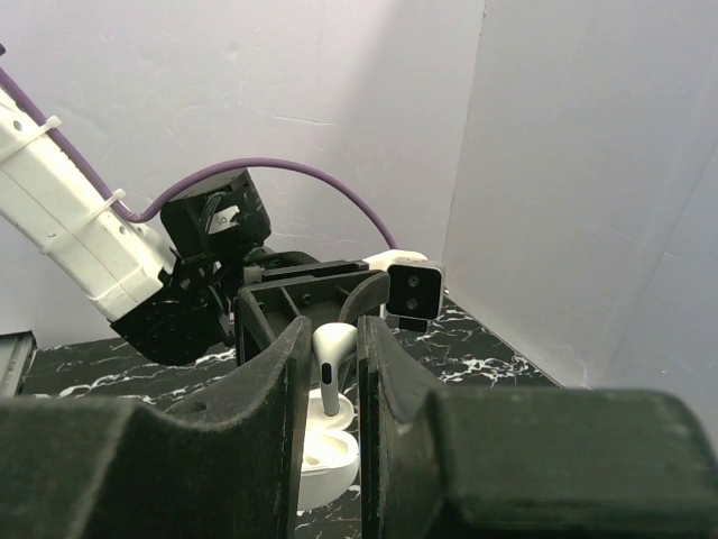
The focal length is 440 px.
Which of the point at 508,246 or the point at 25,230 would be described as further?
the point at 508,246

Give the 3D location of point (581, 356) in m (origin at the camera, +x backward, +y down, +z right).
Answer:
(-0.666, 0.126, 0.337)

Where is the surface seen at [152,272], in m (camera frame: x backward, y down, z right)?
(-0.318, -0.001, -0.151)

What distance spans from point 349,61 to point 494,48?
25.9 cm

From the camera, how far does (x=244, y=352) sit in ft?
0.873

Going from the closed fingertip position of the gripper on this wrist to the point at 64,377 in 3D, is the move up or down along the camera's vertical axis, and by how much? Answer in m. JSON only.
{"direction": "down", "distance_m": 0.123}

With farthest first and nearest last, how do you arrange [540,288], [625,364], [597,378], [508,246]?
[508,246] → [540,288] → [597,378] → [625,364]

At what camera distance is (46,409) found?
0.032 meters

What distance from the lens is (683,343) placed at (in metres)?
0.533

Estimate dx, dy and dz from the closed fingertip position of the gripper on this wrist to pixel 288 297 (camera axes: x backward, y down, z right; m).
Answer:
(-0.105, -0.003, -0.033)

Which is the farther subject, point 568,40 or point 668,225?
point 568,40

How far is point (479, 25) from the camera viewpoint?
0.767 meters

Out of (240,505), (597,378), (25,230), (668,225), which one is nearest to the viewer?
(240,505)

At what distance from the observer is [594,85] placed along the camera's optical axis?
1.986ft

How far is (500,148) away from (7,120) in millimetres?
692

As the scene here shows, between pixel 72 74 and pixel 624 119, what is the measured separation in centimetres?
71.9

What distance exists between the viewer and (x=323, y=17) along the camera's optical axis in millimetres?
656

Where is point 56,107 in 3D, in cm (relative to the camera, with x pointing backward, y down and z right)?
(-56.7, -21.6, -39.4)

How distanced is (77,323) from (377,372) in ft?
2.450

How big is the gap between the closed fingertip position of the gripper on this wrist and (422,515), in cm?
11.3

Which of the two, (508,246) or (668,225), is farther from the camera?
(508,246)

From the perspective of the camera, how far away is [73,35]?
545mm

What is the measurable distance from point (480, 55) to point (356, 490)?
72.9 centimetres

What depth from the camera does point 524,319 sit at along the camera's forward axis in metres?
0.758

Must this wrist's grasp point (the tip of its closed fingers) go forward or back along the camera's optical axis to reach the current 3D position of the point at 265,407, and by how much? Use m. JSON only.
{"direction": "back", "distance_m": 0.079}

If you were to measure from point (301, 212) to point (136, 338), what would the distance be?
0.469m

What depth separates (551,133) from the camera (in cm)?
67.4
